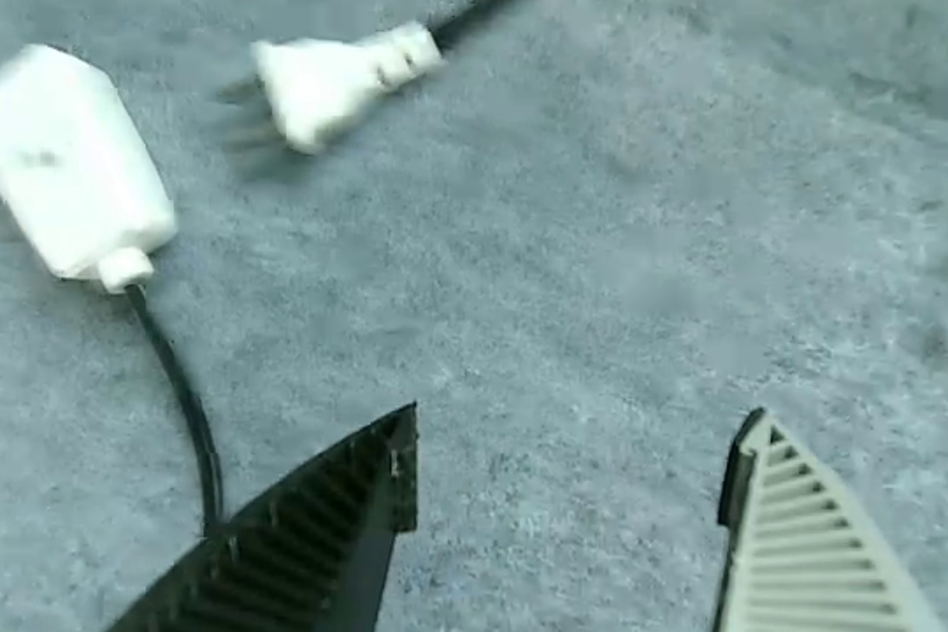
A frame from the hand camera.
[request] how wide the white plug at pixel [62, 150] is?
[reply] Roughly 3.2 cm.
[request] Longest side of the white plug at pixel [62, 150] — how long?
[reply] 5.6 cm, roughly.
